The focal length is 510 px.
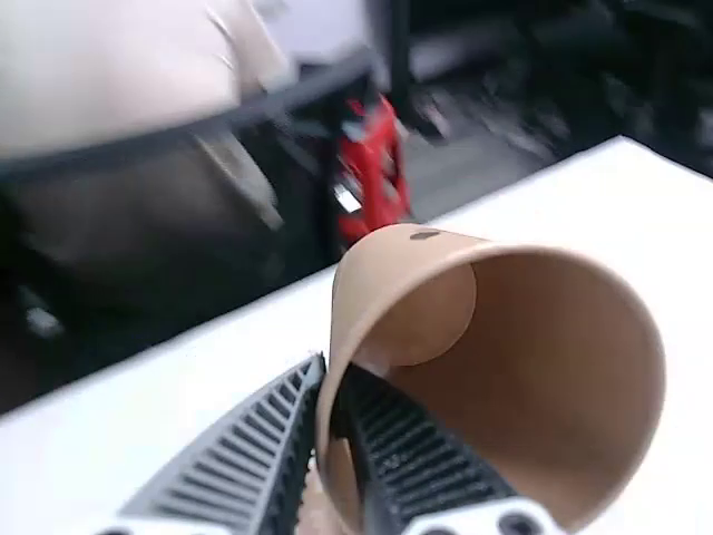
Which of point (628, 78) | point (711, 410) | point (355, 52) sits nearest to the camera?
point (711, 410)

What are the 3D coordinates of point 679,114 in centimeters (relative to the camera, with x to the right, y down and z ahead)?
(93.5, -41.4, 142.3)

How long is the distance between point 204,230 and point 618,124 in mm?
1443

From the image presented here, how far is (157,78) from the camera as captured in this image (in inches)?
22.45

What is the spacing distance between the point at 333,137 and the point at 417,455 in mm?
555

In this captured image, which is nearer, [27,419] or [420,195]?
[27,419]

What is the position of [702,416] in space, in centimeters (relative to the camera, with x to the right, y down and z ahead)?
(26.3, 11.4, 37.3)

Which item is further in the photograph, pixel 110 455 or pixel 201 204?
pixel 201 204

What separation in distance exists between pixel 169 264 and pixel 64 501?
1.004 feet

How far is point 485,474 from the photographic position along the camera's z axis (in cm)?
8.6

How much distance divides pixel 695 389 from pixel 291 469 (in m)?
0.408

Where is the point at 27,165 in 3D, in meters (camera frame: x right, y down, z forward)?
(-0.272, -0.082, 0.434)

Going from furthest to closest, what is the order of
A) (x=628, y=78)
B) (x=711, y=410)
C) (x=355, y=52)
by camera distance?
1. (x=628, y=78)
2. (x=355, y=52)
3. (x=711, y=410)

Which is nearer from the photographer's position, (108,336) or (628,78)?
(108,336)

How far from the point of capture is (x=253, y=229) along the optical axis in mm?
660

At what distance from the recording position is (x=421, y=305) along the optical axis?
18.5 cm

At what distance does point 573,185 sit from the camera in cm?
54.8

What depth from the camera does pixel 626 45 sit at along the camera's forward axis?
1.370 meters

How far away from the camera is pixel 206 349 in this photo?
1.498 feet

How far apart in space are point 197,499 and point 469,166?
169.4cm

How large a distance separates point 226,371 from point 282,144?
279 millimetres

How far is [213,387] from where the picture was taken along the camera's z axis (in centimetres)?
43.2

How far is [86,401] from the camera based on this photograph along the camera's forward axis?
434 mm
